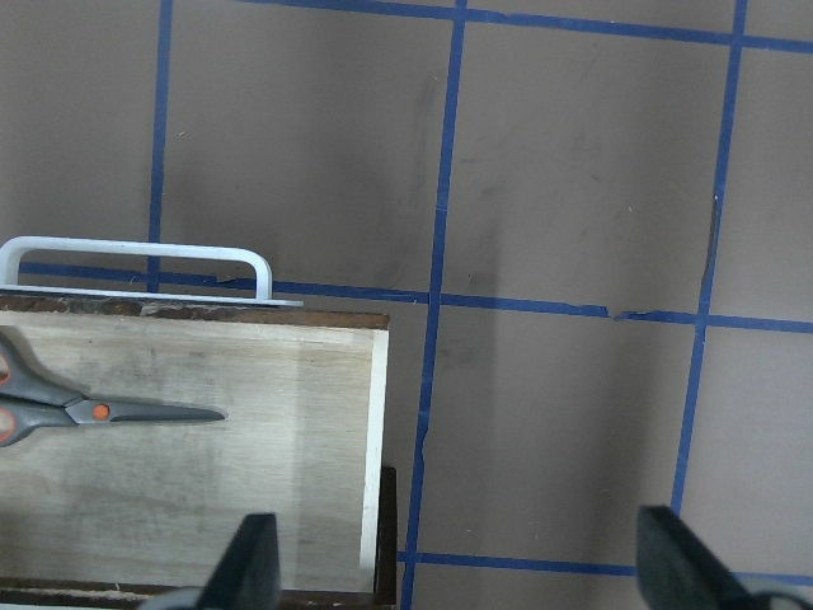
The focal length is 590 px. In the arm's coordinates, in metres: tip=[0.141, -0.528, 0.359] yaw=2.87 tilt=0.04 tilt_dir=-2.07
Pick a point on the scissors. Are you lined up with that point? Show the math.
Scissors: pixel (34, 403)
Where the gripper would land: (420, 349)
Gap right in the picture ≈ -0.261 m
Gap up in the picture ≈ -0.016 m
Picture right, in the arm's axes = (cos(yaw), sin(yaw)) = (cos(2.87), sin(2.87)) = (-0.963, 0.268)
Picture up, in the arm's axes = (-sin(yaw), cos(yaw)) = (-0.268, -0.963)
Move = gap right * picture right + gap up * picture up = -0.261 * (-0.963, 0.268) + (-0.016) * (-0.268, -0.963) = (0.256, -0.055) m
Goal = tip + move = (0.141, -0.528) + (0.256, -0.055) = (0.397, -0.583) m
Distance to move = sqrt(0.256^2 + (-0.055)^2) = 0.262 m
Lined up (within 0.02 m)? 0.262 >= 0.02, so no
